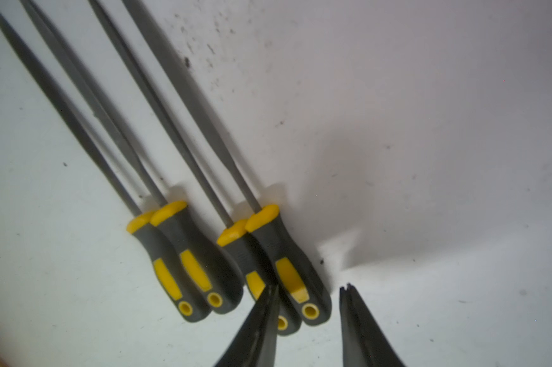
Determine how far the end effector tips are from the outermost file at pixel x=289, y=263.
16 mm away.
